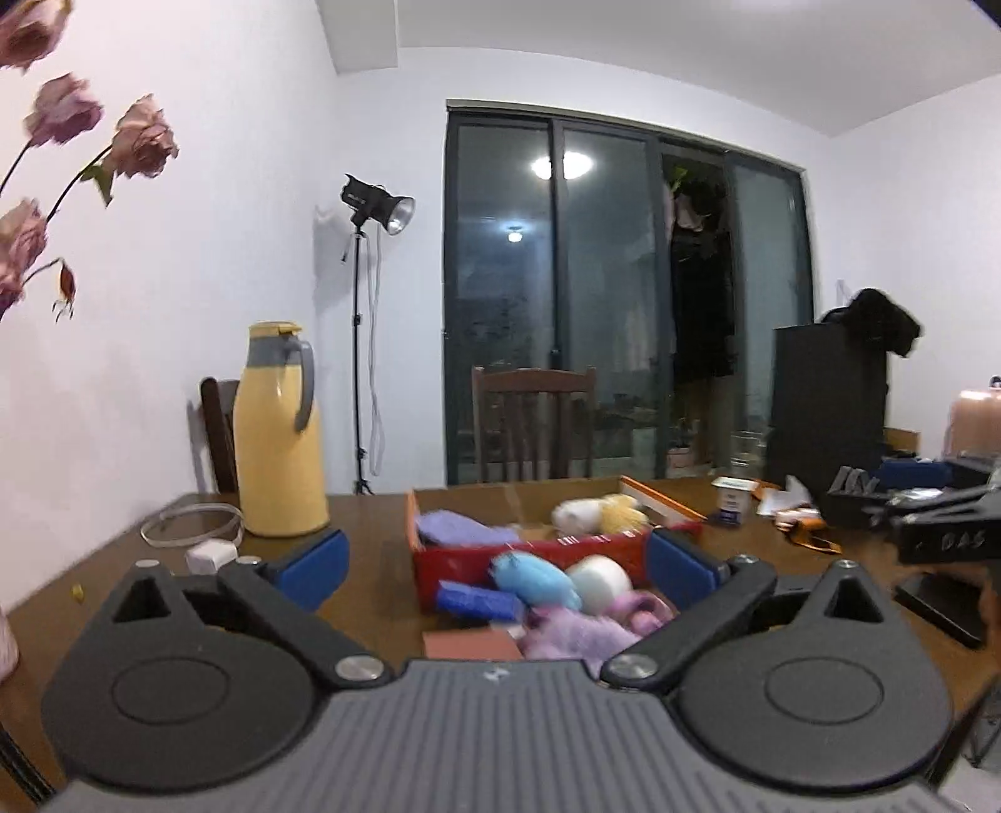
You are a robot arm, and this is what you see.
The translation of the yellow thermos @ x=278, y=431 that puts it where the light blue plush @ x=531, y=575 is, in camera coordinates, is 338 millimeters right, 118 millimeters down and 214 millimeters back.
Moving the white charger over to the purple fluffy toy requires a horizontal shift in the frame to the right.
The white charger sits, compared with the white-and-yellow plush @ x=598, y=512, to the left in the photo.
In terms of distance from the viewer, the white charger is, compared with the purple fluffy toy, farther.
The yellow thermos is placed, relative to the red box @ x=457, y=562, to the left in this shot.
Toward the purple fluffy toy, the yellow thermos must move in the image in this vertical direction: down.
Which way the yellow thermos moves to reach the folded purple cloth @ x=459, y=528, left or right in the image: right.
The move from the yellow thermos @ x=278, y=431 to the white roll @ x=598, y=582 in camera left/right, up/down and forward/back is 401 millimeters right, 132 millimeters down and 201 millimeters back.
